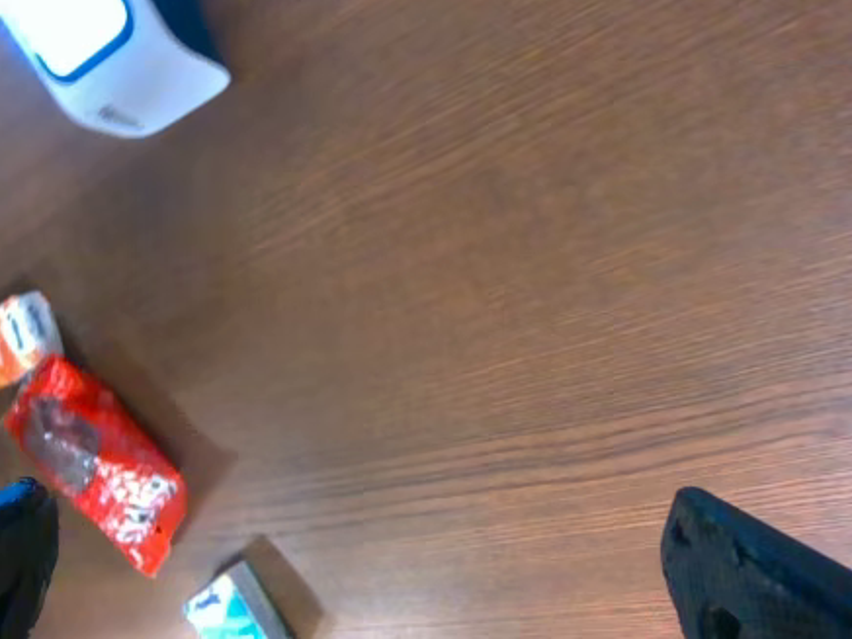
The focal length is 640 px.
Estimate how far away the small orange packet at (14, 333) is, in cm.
48.4
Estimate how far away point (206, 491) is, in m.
0.441
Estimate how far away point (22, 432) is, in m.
0.474
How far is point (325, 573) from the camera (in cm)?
40.6
